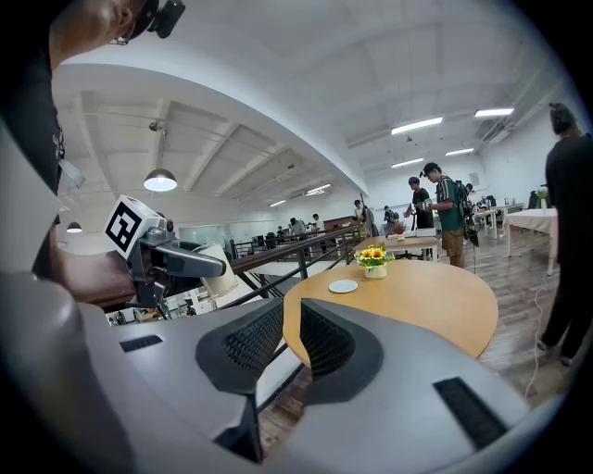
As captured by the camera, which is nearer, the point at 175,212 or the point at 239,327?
the point at 239,327

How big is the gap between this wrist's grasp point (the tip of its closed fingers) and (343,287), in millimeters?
676

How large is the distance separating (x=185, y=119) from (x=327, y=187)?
19.965 feet

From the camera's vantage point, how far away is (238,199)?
6.487 meters

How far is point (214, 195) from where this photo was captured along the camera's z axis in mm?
5930

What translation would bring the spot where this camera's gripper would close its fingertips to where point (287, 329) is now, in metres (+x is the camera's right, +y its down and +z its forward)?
(-0.020, 0.289, 0.337)

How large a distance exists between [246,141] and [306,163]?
7.239 feet

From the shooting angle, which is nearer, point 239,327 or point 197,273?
point 239,327

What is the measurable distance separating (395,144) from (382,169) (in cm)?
166.2

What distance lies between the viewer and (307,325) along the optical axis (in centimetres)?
9.5

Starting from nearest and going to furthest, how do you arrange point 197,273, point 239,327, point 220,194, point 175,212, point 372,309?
point 239,327 < point 197,273 < point 372,309 < point 175,212 < point 220,194

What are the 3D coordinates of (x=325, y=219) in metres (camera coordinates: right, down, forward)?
(1.456, -0.638, 6.604)

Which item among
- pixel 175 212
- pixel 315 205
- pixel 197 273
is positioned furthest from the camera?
pixel 315 205

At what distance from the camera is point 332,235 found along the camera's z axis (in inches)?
72.51

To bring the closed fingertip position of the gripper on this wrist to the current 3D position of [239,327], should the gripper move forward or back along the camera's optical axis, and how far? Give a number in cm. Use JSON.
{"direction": "back", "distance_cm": 4.2}

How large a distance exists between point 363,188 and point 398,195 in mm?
1906

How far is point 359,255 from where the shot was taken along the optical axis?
821 millimetres

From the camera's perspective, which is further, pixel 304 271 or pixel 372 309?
pixel 304 271

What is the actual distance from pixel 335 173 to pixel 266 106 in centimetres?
200.2

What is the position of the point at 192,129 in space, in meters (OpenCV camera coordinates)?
(-2.357, -2.389, 2.343)

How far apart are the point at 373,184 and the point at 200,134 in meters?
6.613

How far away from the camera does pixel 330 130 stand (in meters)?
2.793

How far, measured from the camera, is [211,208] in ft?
18.908

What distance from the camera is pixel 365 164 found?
5.216 metres

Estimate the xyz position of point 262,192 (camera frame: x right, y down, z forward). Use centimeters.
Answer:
(-150.9, -191.2, 629.5)

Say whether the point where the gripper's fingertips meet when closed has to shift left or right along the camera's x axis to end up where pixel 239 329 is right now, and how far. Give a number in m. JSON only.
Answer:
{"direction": "left", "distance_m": 0.023}

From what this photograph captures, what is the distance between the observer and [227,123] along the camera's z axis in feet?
8.218
